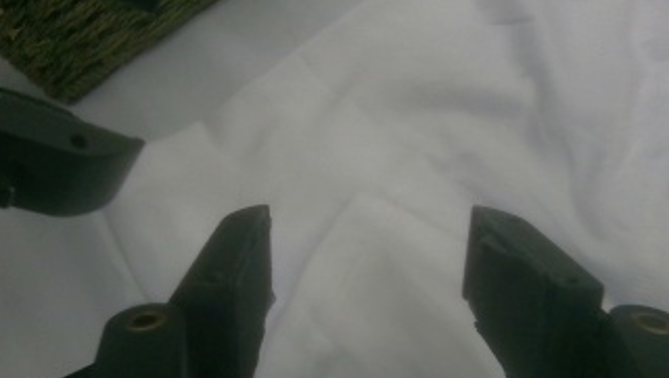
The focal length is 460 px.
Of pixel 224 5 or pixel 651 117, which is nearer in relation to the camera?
pixel 651 117

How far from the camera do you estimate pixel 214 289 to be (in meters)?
0.069

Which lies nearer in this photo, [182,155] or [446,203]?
[446,203]

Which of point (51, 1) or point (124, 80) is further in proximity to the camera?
point (124, 80)

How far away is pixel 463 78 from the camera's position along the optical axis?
0.655 feet

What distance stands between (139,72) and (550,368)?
8.75 inches

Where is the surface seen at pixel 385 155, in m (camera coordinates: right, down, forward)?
(0.021, -0.014, 0.188)

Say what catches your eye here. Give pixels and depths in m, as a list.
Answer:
- fabric [555, 95]: 0.190 m

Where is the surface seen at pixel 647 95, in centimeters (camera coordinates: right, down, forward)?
(12.5, -3.7, 18.4)

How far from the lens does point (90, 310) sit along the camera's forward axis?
176 millimetres

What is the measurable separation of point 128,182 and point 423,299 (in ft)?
0.445

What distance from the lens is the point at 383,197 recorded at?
180 mm

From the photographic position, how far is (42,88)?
213 mm

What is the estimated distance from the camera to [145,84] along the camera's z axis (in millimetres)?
224

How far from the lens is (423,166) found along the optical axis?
18.4 cm

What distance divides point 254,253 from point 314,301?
0.088 metres

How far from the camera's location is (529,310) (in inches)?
2.94

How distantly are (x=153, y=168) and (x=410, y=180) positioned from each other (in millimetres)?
113
